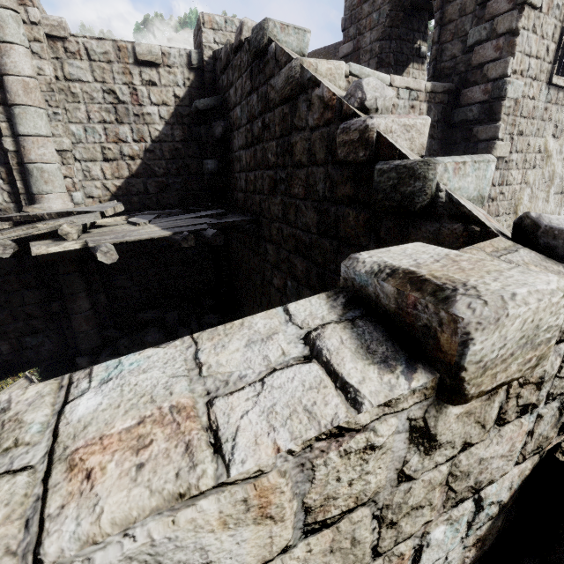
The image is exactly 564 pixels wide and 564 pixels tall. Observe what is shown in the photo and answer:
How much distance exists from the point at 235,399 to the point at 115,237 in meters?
4.80

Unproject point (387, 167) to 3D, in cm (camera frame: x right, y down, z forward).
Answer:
(101, -109, 271)

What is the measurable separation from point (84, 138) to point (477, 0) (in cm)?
1051

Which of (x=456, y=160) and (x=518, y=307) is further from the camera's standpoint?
(x=456, y=160)

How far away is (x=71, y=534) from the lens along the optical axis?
0.72m

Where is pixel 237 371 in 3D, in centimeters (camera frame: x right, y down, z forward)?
(-18, 35, 111)

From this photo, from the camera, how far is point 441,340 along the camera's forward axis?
3.50 ft

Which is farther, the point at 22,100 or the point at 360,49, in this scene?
the point at 360,49

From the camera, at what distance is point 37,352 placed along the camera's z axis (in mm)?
8789

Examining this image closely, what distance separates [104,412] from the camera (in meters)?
0.99

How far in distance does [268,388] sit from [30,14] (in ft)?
33.2

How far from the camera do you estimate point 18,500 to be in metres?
0.78

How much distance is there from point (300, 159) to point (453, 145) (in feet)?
19.8

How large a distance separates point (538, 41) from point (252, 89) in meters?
6.97

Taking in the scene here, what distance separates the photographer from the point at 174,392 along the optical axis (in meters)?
1.04

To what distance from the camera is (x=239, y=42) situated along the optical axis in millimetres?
5688

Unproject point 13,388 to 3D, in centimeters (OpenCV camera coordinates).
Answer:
(-706, 279, 742)

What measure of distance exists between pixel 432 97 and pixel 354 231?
6374 mm

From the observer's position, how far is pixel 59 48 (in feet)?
22.9

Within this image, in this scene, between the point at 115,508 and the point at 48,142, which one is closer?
the point at 115,508

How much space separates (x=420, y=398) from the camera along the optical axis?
1100 mm

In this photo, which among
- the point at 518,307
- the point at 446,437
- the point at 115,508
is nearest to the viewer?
the point at 115,508

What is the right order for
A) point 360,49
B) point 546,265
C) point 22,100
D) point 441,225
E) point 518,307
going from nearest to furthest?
point 518,307, point 546,265, point 441,225, point 22,100, point 360,49
